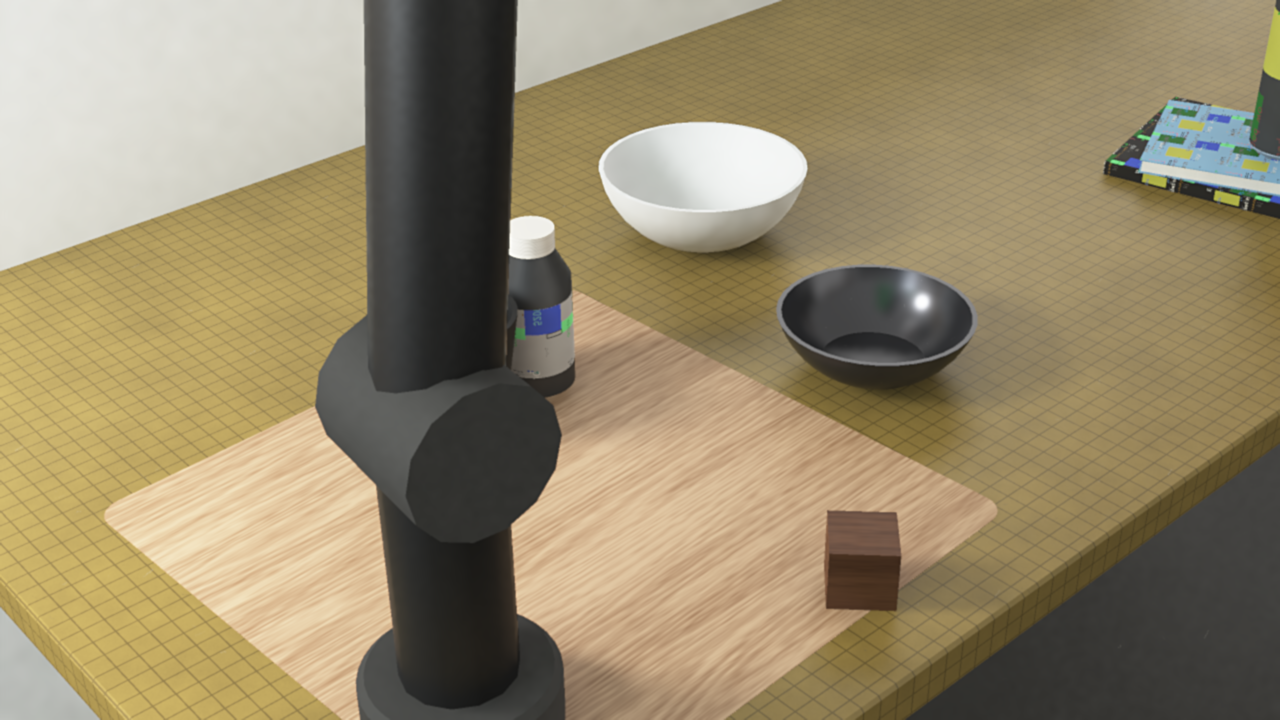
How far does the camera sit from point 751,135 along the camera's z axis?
125.0cm

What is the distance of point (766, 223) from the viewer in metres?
1.165

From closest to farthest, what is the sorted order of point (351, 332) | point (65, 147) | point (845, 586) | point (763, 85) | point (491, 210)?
point (491, 210)
point (351, 332)
point (845, 586)
point (65, 147)
point (763, 85)

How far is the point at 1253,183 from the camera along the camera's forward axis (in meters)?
1.244

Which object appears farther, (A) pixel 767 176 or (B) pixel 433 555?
(A) pixel 767 176

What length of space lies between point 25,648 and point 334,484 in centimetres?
50.4

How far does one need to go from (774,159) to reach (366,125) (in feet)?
2.087

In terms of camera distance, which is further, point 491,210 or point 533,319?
point 533,319

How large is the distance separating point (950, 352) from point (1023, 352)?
9.4 centimetres

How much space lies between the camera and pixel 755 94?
4.723ft

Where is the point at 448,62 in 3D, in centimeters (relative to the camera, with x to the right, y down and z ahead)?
(-6.9, -10.7, 60.6)

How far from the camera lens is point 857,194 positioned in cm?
127.5

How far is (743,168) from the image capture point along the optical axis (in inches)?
49.45

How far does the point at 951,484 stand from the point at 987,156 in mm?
448

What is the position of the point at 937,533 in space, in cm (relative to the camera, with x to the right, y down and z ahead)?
(16.3, 9.5, 92.1)

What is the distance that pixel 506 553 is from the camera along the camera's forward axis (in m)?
0.736

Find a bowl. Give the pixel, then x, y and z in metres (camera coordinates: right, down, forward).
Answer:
(702,183), at (0.047, -0.133, 1.262)

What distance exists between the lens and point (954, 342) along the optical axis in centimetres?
105.3
